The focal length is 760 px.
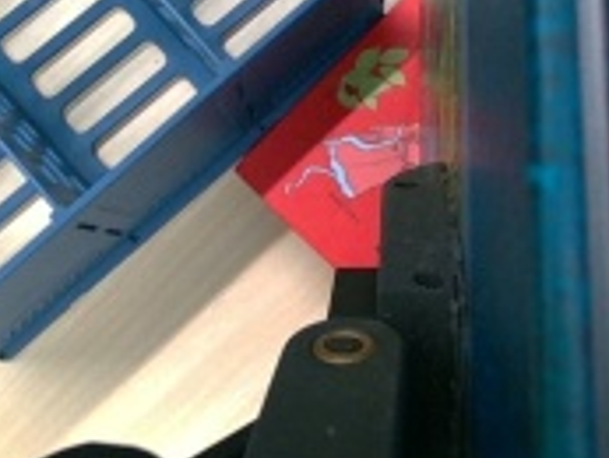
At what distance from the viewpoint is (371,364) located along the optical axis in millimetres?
76

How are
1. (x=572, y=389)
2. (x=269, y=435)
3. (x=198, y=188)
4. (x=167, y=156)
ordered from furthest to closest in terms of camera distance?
(x=198, y=188), (x=167, y=156), (x=269, y=435), (x=572, y=389)

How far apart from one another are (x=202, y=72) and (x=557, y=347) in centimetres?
35.5

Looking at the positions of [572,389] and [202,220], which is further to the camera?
[202,220]

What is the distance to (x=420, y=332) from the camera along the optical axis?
89 millimetres

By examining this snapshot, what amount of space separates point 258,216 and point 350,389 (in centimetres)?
31.8

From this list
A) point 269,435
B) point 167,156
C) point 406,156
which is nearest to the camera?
point 269,435

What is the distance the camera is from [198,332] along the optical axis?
1.268 ft

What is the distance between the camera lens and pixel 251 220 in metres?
0.388

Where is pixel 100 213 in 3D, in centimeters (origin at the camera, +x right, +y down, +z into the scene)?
(-8.0, -0.7, 31.7)

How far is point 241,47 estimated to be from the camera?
0.390 metres

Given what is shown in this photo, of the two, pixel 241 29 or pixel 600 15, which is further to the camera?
pixel 241 29

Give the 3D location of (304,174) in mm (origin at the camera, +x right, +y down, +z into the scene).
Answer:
(1, -25, 354)

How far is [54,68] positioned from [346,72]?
0.490 feet

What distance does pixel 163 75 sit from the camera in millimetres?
388

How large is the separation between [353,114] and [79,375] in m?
0.183

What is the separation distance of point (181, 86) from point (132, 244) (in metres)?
0.082

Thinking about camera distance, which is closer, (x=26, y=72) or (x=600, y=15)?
(x=600, y=15)

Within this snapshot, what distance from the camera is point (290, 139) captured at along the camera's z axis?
13.99 inches

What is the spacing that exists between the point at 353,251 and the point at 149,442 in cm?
13.7

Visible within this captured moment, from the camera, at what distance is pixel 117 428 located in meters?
0.386

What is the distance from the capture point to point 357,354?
0.078 metres

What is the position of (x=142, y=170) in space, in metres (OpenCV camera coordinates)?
(-0.062, -0.023, 0.311)
